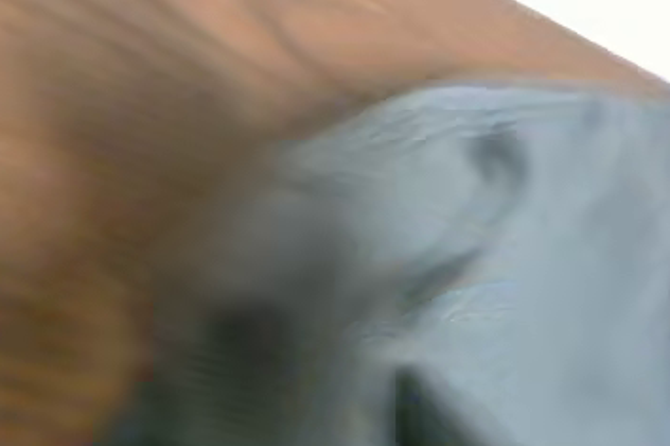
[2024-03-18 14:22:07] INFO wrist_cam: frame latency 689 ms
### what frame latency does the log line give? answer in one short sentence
the frame latency is 689 ms.

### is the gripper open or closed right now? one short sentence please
it's too blurry to tell whether the gripper is open or closed.

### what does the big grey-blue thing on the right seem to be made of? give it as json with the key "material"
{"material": "fabric"}

### On which side, left or right, of the fingers is the grey fabric located at (x=523, y=308)?
Right

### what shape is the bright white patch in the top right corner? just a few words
roughly a triangle

